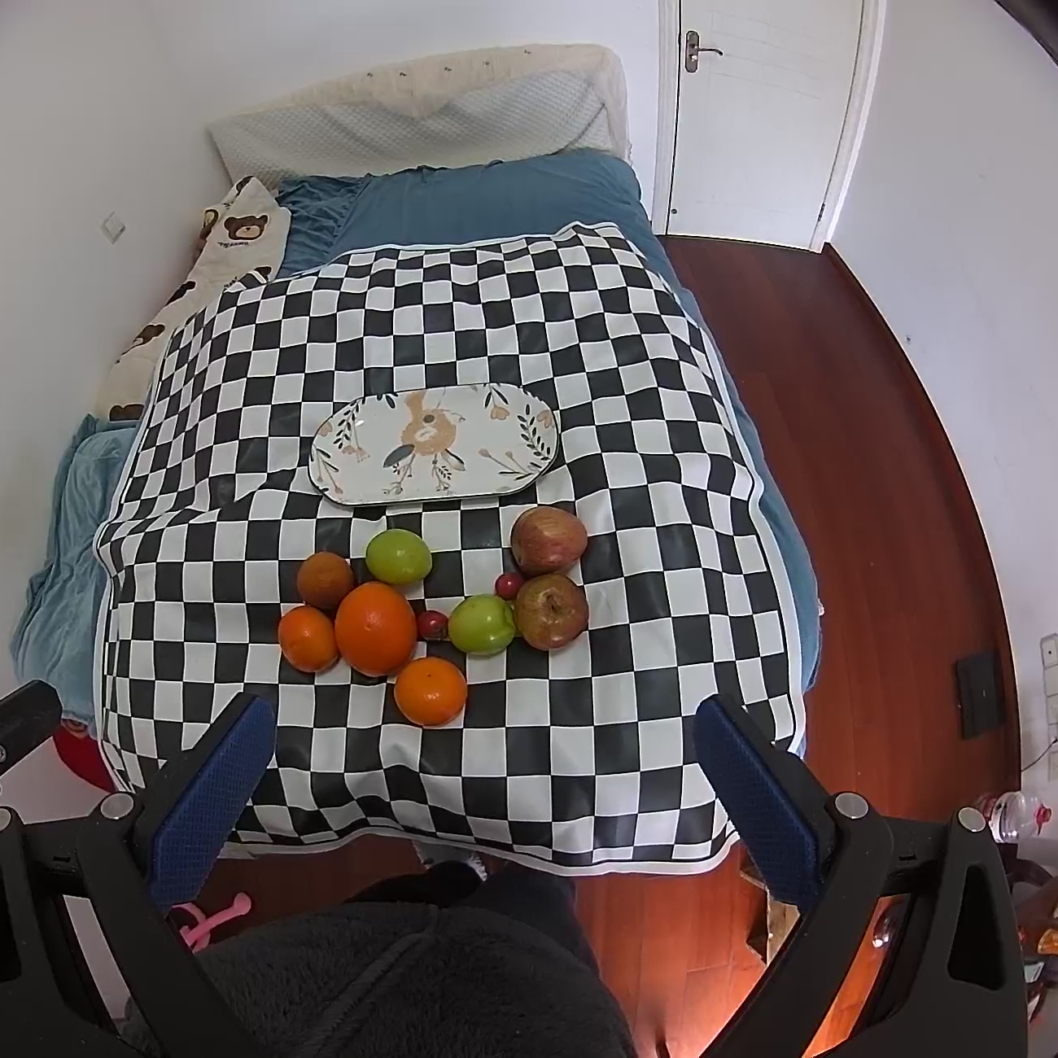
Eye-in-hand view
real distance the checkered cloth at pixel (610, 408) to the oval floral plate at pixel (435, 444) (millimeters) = 202
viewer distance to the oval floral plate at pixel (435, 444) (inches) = 22.1
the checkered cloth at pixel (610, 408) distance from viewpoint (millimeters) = 534
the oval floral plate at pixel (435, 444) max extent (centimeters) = 28.4
